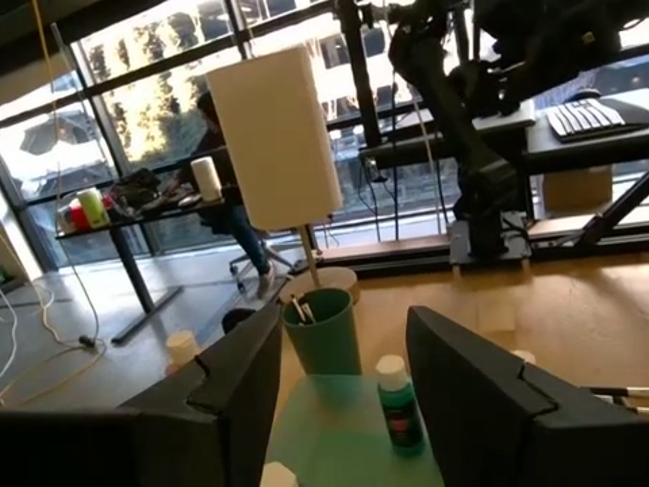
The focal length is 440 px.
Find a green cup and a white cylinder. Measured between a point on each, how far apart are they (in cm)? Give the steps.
Green cup: pixel (323, 340), depth: about 47.5 cm
White cylinder: pixel (204, 169), depth: about 225.6 cm
Offset across the image: about 72.9 cm
Depth offset = 225.6 - 47.5 = 178.1 cm
Total distance = sqrt(offset across the image^2 + depth offset^2) = sqrt(72.9^2 + 178.1^2) = 192.4 cm
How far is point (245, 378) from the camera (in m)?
0.069
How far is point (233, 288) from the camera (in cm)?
322.4
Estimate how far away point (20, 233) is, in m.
4.546
